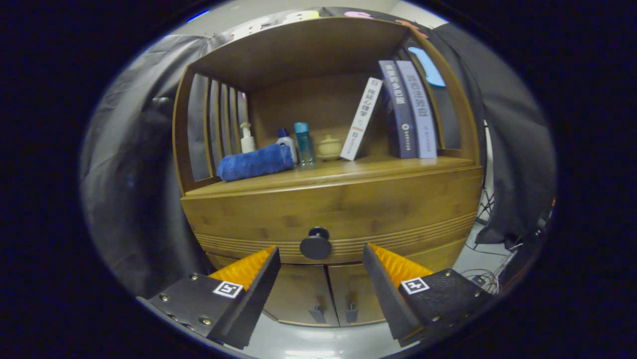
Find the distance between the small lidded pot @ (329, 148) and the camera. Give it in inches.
16.9 inches
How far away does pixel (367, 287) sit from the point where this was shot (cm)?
22.2 centimetres
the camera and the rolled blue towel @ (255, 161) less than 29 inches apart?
Yep
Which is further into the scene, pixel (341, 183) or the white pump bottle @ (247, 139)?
The white pump bottle @ (247, 139)
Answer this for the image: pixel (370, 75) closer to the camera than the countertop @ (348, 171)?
Nope
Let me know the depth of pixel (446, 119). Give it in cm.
50.3 centimetres
